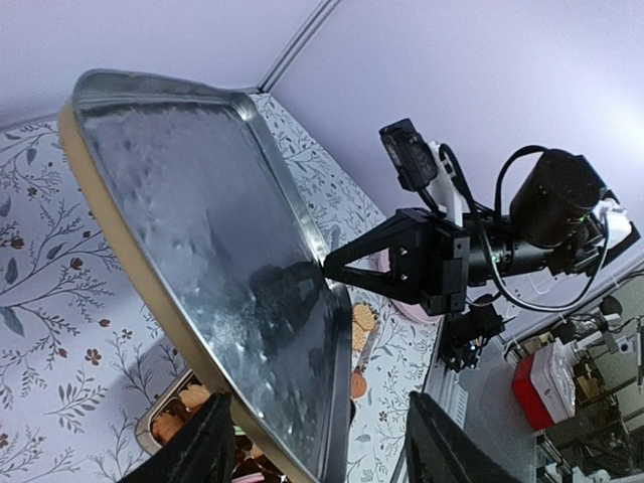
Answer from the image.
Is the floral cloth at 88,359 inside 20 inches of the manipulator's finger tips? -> Yes.
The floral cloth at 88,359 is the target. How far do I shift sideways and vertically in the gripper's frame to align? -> 8.8 inches left; 5.2 inches down.
